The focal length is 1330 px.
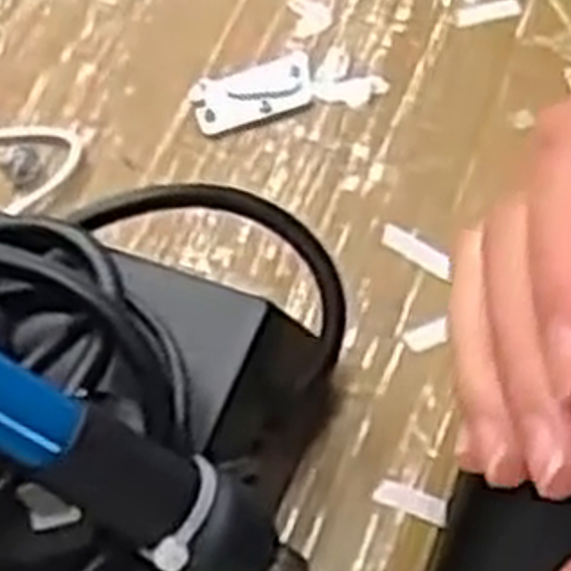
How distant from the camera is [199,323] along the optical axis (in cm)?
30.7

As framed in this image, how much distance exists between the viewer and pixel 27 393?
0.25 meters

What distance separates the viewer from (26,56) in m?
0.41

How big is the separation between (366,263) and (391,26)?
0.08m

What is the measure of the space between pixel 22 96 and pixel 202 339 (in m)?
0.13

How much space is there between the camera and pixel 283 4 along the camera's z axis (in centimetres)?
40.2

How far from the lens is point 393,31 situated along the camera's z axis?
39.4 cm

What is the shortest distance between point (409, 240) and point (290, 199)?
36 millimetres

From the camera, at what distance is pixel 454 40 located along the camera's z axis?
1.285 ft

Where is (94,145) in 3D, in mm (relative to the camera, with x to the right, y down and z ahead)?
(-55, -41, 392)

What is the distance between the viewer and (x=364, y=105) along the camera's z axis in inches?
15.14

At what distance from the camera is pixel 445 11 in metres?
0.40

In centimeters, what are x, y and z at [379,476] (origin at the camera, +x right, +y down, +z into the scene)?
(2.4, 4.8, 34.4)

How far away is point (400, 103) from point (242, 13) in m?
0.06

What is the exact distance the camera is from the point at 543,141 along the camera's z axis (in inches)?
7.96

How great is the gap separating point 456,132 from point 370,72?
3.2 cm

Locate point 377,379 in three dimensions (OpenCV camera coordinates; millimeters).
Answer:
(24, 24, 353)

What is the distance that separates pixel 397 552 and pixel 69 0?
0.20 m
